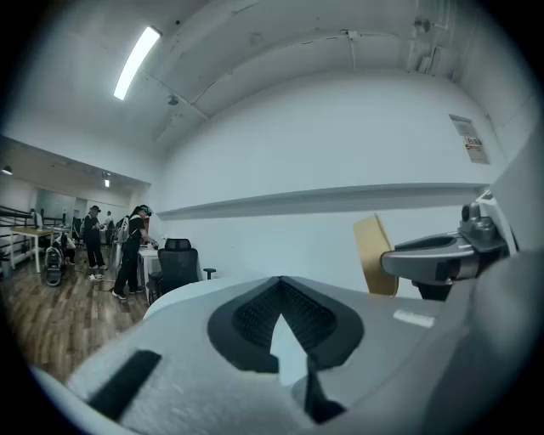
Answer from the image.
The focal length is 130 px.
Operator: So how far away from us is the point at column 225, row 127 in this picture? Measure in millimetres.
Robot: 1490 mm
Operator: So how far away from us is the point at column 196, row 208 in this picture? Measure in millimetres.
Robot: 1644 mm
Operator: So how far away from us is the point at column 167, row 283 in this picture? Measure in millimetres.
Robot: 1182 mm
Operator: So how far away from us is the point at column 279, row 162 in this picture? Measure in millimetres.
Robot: 1068 mm
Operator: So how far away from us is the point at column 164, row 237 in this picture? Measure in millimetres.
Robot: 2076 mm
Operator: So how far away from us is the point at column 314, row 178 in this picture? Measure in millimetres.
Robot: 925 mm
